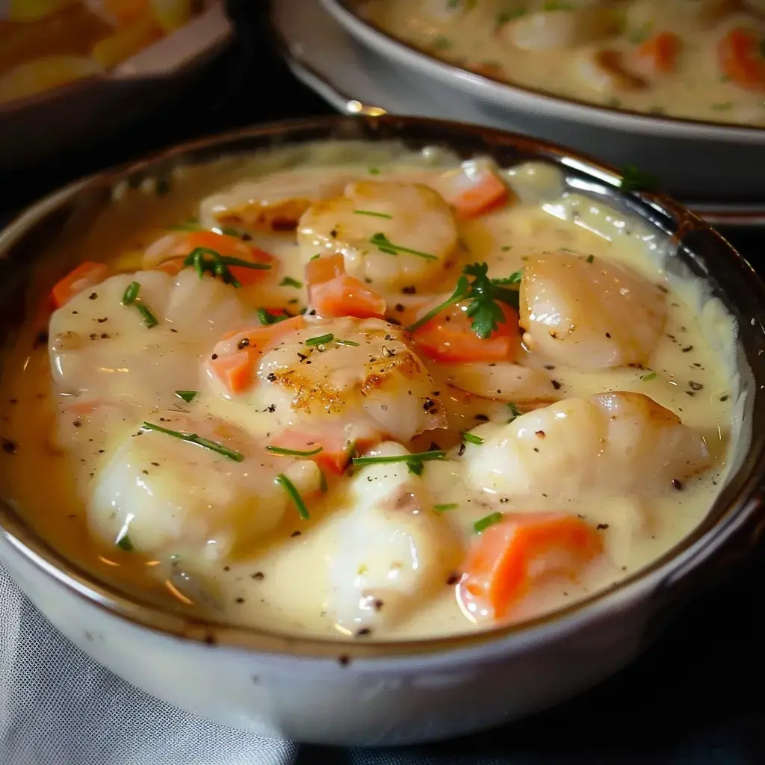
Operator: How wide must the gripper open to fit around the green herb sprig @ (480,298) (cm)? Number only.
Robot: 1.5
Operator: Let me know the length of the green herb sprig @ (480,298). Answer in cm. Number only.
Robot: 2.7
Operator: Figure out the length of the diced carrot @ (526,559). Answer in cm. Number only.
Robot: 2.6
Operator: Give me a length estimate for the chopped chive @ (196,441). Answer in cm. Number only.
Robot: 2.0
Operator: Can you estimate how far the green herb sprig @ (480,298) is from the chopped chive @ (196,441) (cm)? Number only.
Robot: 7.2
